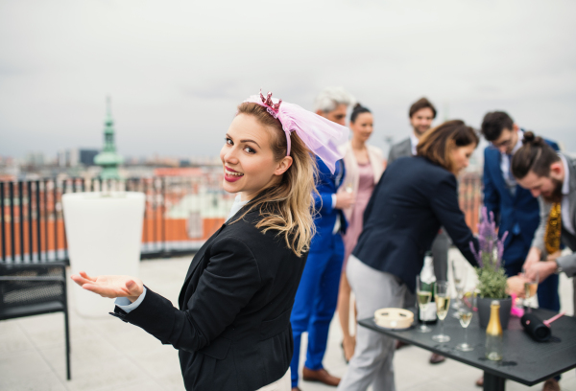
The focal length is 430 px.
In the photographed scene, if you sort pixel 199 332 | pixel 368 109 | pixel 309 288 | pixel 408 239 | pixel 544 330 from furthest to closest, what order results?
pixel 368 109, pixel 309 288, pixel 408 239, pixel 544 330, pixel 199 332

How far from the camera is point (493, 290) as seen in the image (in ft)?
6.27

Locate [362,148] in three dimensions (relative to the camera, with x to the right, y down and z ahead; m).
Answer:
(0.59, -0.38, 3.37)

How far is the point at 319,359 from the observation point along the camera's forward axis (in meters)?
2.80

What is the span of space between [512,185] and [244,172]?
2.71 m

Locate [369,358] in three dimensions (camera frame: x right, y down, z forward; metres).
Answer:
(0.40, 0.80, 2.08)

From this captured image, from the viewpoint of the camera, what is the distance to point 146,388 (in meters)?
2.71

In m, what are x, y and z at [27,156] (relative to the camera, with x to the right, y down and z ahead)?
(-5.19, -0.77, 8.48)

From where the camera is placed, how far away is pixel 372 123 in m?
3.25

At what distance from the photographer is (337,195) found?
2.62 meters

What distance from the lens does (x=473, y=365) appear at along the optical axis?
1490 millimetres

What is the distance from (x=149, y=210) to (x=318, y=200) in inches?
203

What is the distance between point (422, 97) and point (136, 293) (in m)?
3.33

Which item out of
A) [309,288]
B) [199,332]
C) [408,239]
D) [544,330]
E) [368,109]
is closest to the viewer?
[199,332]

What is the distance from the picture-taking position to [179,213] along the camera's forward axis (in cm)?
730

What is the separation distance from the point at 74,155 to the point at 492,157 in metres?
8.61

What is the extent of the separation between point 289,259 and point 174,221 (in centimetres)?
646

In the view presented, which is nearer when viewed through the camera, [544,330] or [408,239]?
[544,330]

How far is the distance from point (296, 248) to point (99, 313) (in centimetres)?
338

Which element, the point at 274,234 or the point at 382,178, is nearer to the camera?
the point at 274,234

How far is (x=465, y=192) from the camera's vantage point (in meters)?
8.48

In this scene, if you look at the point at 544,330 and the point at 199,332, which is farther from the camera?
the point at 544,330

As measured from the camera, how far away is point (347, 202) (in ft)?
8.60
